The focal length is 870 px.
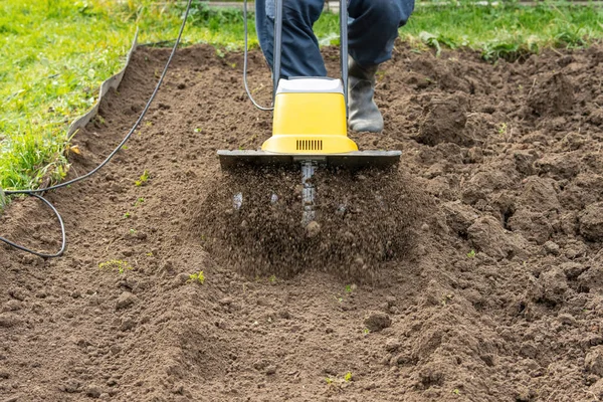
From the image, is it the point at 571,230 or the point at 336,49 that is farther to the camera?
the point at 336,49

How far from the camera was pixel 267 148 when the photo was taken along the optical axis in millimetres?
3666

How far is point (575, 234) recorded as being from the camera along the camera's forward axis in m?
4.01

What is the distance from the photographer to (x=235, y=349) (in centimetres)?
324

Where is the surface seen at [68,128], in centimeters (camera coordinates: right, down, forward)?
(-135, -42, 504)

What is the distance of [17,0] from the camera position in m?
7.82

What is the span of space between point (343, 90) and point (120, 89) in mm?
2602

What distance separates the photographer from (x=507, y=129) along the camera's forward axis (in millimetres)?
5152

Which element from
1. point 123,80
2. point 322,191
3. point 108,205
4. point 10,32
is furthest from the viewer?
point 10,32

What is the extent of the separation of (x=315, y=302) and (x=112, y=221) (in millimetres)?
1289

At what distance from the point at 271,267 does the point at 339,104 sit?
2.51 feet

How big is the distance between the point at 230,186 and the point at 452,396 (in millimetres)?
1487

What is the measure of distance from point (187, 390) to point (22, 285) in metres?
1.16

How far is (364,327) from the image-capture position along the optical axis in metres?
3.39

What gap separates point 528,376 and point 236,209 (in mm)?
1449

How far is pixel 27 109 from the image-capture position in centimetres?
560

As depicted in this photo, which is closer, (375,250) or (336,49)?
(375,250)

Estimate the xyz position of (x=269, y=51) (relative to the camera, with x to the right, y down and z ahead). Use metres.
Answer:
(-0.17, -0.79, 4.56)

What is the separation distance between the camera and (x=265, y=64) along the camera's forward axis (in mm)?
6371

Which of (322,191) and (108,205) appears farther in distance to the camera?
(108,205)

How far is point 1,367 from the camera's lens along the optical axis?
123 inches

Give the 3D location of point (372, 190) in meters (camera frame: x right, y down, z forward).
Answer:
(0.31, -0.05, 3.85)

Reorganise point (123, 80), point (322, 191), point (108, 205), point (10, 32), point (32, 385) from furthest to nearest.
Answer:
1. point (10, 32)
2. point (123, 80)
3. point (108, 205)
4. point (322, 191)
5. point (32, 385)
